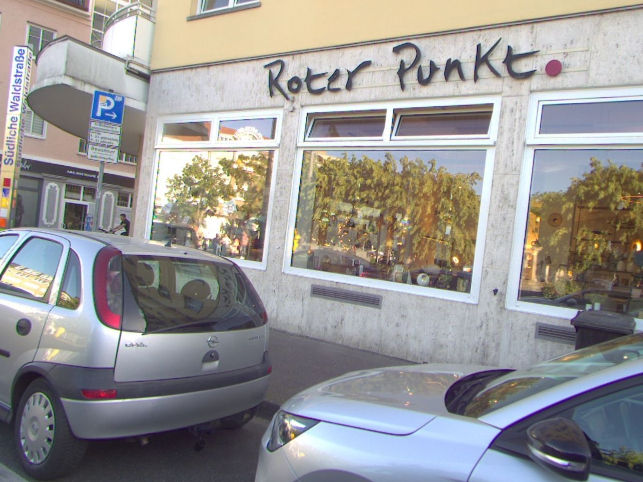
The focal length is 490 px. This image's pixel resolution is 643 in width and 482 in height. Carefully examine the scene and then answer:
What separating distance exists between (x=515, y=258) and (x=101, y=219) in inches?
968

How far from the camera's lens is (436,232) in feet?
41.3

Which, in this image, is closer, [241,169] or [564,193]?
[564,193]

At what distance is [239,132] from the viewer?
11.8 metres

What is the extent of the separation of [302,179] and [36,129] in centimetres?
2201

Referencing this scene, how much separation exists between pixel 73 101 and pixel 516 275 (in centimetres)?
911

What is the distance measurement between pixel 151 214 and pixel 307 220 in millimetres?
3588

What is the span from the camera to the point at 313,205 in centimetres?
839

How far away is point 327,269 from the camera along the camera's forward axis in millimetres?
8835

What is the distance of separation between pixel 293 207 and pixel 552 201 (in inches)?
245

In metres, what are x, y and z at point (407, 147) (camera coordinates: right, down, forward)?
(1.21, -1.26, 6.87)

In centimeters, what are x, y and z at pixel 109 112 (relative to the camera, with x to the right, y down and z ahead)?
(-306, -180, 764)

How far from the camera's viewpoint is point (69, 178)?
25.6 metres

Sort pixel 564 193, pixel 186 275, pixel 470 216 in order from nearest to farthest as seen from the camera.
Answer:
pixel 186 275, pixel 564 193, pixel 470 216

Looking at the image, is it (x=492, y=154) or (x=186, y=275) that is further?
(x=492, y=154)

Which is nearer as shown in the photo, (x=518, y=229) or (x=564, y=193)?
(x=518, y=229)

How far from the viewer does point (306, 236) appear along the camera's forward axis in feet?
27.4

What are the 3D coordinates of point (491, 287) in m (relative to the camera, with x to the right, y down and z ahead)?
(2.15, 0.56, 6.00)

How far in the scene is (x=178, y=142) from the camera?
34.7 feet

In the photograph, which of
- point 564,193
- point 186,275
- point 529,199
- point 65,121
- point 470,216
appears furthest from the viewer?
point 470,216

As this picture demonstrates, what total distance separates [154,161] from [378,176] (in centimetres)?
841

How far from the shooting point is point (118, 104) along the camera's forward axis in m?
7.67

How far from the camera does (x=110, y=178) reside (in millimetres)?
26512
